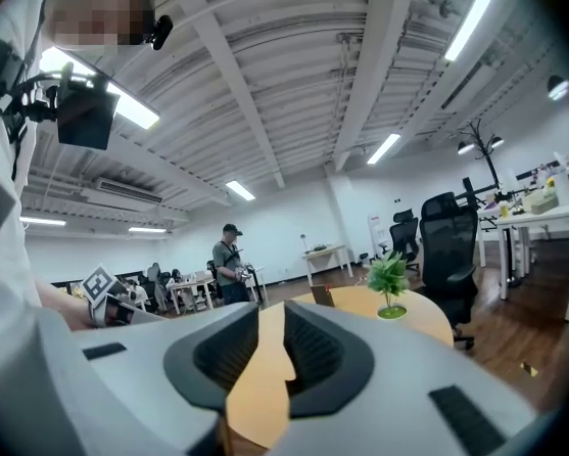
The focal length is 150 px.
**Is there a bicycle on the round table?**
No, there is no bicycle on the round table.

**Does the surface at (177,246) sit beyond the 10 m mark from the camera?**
No.

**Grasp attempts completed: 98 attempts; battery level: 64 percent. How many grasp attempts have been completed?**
98 attempts

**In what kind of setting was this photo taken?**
The photo was taken in an open office or workspace with white walls and a wooden floor.

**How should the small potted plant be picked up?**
Gently, by its pot, keeping it upright.

